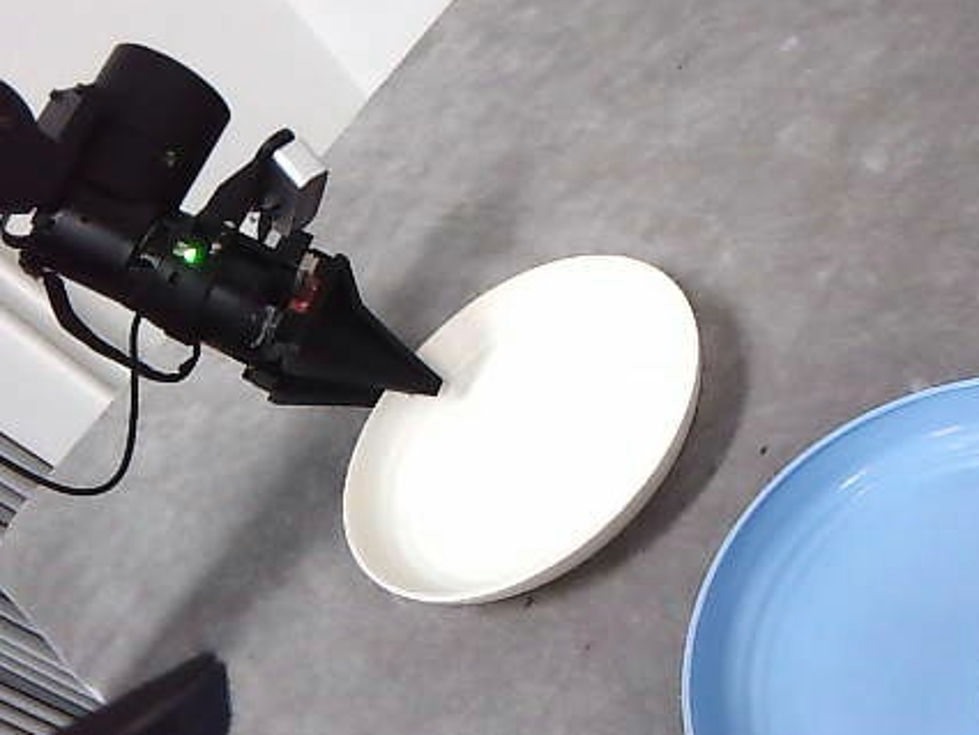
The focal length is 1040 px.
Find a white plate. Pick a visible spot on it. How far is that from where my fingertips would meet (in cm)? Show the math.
Where the fingertips would meet: pixel (616, 684), depth ≈ 12.3 cm
White plate: pixel (484, 485), depth ≈ 50.8 cm
Ahead = object depth − fingertip depth = 50.8 − 12.3 = 38.5 cm
Right of the fingertips ≈ -6.2 cm
Down from the fingertips ≈ -0.5 cm
Total distance = √(ahead² + right² + down²) = √(38.5² + (-6.2)² + (-0.5)²) = 39.0 cm
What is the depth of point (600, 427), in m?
0.487
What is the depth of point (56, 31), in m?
1.180
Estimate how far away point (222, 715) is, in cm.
12.5
